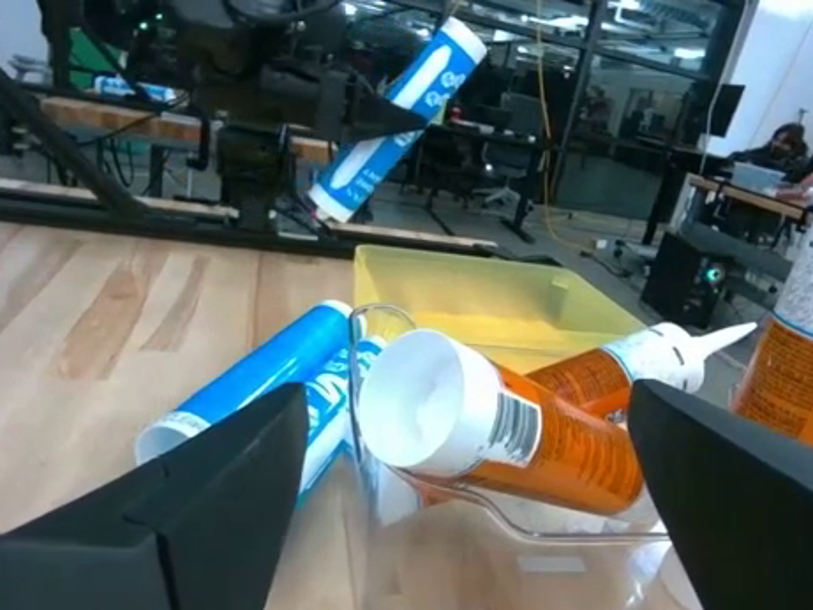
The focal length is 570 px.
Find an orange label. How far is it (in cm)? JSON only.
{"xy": [581, 475], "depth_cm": 22.7}
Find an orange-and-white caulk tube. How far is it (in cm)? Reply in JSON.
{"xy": [462, 422], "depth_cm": 18.5}
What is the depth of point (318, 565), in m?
0.285
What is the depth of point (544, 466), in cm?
21.3
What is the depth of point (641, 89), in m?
4.776
